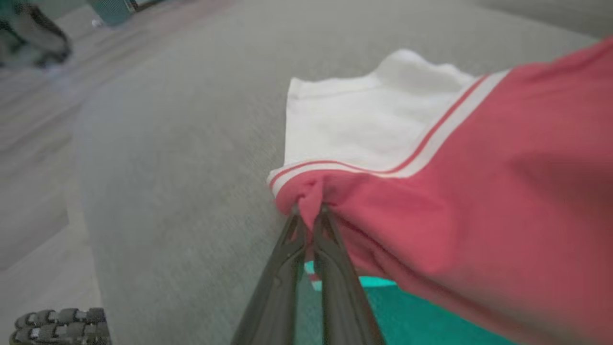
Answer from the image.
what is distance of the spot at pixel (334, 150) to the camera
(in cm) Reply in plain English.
The spot at pixel (334, 150) sits about 15.2 cm away.
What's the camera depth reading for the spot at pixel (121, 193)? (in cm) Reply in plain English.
Close to 18.9 cm.
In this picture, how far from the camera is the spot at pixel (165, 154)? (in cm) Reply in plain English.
19.4 cm.
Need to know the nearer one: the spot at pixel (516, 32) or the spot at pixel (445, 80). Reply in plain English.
The spot at pixel (445, 80) is closer to the camera.
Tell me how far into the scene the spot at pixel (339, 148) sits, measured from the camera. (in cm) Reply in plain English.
I'd estimate 15.2 cm.
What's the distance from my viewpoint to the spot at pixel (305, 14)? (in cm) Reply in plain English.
Estimated at 27.7 cm.
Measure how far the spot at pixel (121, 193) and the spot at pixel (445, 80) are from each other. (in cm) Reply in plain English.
It's about 25.2 cm.
